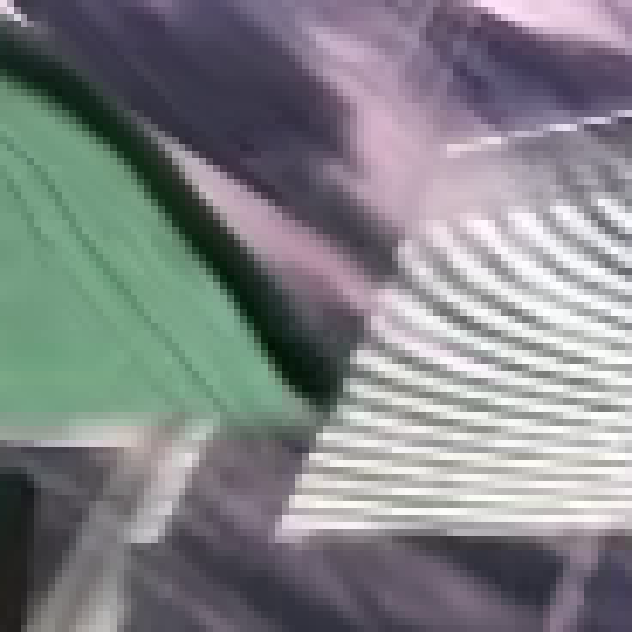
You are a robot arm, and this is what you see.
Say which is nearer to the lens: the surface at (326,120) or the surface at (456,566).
the surface at (326,120)
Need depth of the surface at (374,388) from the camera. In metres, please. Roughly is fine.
0.22 m
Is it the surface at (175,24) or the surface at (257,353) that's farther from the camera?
the surface at (257,353)
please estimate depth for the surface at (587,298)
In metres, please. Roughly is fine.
0.19 m
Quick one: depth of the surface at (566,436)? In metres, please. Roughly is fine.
0.22 m
